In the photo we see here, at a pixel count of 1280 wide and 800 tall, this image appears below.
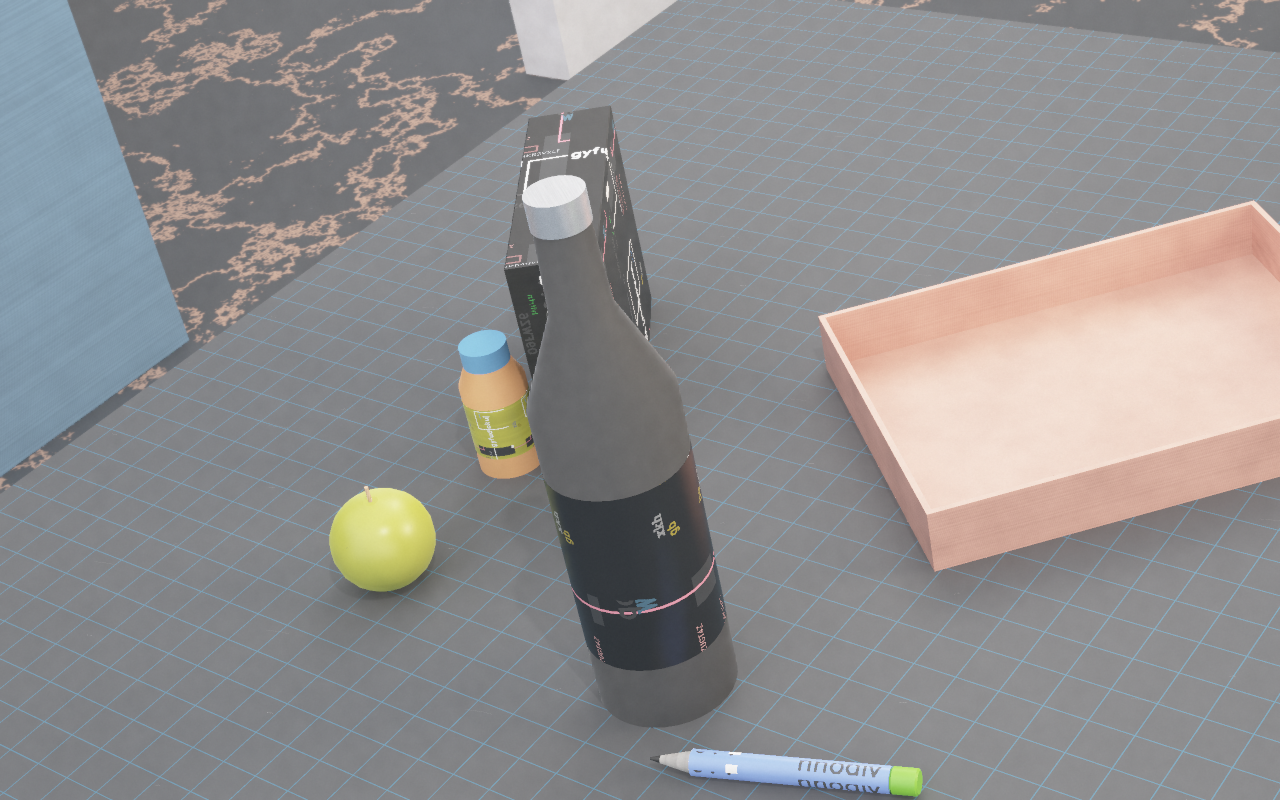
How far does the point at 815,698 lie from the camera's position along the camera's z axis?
109.2 centimetres

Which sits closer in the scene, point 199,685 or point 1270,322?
point 199,685

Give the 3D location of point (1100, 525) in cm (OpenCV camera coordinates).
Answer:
(25.7, 7.0, 116.5)

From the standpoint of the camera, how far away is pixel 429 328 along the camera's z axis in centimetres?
148.2

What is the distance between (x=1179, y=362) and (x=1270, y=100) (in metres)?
0.35

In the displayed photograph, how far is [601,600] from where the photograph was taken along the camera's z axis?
41.49 inches

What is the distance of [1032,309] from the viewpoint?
1.35 m

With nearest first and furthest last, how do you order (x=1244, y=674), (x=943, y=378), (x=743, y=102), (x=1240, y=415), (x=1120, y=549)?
(x=1244, y=674) < (x=1120, y=549) < (x=1240, y=415) < (x=943, y=378) < (x=743, y=102)

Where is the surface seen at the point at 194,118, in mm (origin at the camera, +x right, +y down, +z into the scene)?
(-831, -525, 3897)

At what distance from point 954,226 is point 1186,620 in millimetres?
448

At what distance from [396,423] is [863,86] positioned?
1.699ft

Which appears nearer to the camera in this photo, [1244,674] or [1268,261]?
[1244,674]

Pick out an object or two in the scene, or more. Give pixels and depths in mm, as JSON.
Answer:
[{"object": "tray", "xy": [1071, 384], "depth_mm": 1276}]

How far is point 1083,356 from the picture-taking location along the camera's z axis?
4.261ft

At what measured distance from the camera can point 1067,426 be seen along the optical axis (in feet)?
4.07

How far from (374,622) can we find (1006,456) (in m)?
0.38

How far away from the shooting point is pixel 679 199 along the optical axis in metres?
1.57

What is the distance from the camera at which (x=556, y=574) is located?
1220 millimetres
